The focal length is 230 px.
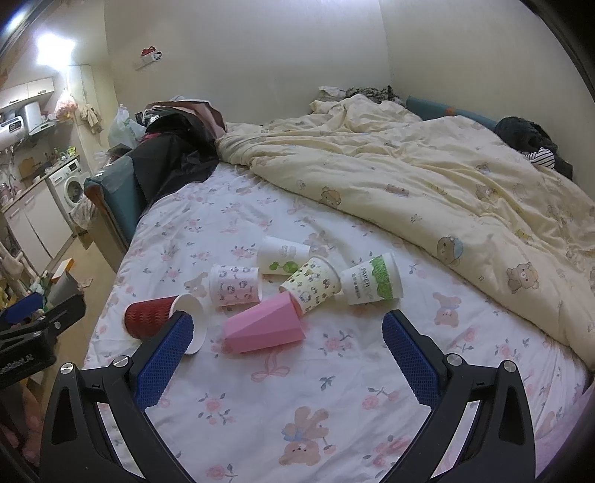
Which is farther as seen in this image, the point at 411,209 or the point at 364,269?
the point at 411,209

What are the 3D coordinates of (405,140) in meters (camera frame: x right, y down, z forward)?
(0.438, -0.398, 0.708)

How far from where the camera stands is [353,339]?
0.288 meters

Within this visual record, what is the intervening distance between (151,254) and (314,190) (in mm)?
417

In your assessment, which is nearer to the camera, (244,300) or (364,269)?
(364,269)

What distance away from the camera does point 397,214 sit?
0.390 m

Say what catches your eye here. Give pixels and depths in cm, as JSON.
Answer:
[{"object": "pink faceted cup", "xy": [264, 328], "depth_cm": 26.6}, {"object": "cream bear-print duvet", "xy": [427, 185], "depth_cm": 45.5}, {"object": "white patterned cup", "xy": [234, 285], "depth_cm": 32.2}, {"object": "yellow patterned cup", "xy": [312, 284], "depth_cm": 30.7}, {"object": "green-banded paper cup", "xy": [372, 284], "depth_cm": 29.0}]

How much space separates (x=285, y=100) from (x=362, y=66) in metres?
0.655

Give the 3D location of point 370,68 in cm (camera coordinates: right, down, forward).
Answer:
(60.6, -131.7, 122.0)

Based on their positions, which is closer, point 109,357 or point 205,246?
point 109,357

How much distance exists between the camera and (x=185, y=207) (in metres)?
0.620

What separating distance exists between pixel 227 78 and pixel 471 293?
5.599 feet

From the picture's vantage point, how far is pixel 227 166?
898 mm

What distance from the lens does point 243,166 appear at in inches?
33.87

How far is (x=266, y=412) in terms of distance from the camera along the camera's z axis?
0.219 m

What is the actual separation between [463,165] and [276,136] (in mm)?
653

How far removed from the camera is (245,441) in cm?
18.8

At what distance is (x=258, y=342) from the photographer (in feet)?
0.891
